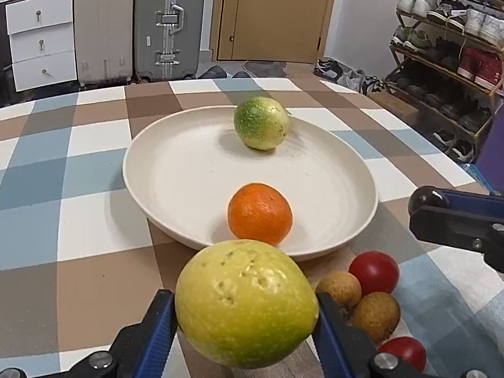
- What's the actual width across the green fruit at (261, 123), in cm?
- My estimate is 5.0 cm.
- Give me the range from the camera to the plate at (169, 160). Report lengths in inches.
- About 10.6 in.
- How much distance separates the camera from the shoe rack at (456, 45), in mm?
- 1160 mm from the camera.
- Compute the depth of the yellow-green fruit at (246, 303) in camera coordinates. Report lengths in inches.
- Close to 3.8 in.
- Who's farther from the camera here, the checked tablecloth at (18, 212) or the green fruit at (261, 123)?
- My answer is the green fruit.
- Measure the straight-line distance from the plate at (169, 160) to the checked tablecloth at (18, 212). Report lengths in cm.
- About 13.7 cm, straight-line.
